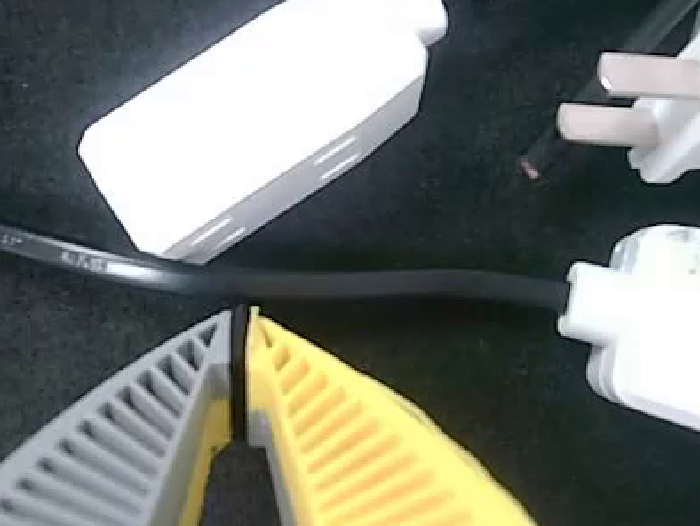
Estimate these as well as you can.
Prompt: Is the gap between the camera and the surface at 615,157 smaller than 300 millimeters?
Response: Yes

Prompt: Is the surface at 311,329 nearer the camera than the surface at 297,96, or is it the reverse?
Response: The surface at 297,96

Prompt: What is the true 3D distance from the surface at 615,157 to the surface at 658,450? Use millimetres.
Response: Approximately 48 millimeters

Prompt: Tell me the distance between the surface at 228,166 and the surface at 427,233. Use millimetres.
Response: Approximately 42 millimeters

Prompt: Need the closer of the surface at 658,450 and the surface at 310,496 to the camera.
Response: The surface at 310,496

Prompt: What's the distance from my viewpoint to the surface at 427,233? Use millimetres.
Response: Approximately 138 millimeters

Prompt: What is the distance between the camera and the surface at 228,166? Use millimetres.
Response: Approximately 110 millimeters

